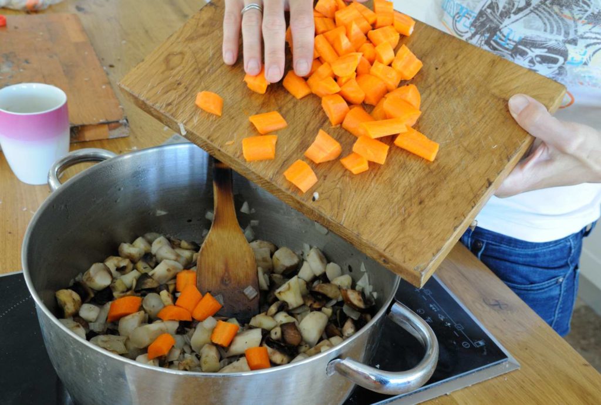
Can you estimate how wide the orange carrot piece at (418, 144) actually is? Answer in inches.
Approx. 0.8 inches.
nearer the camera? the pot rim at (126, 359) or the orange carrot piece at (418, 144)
The pot rim.
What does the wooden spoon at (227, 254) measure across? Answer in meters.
Approx. 0.052 meters.
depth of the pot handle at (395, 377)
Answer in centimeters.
Approx. 69.0 centimeters.
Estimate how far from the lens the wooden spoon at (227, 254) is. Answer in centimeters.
Approx. 85.9 centimeters.
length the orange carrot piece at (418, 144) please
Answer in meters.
Approx. 0.039 meters.
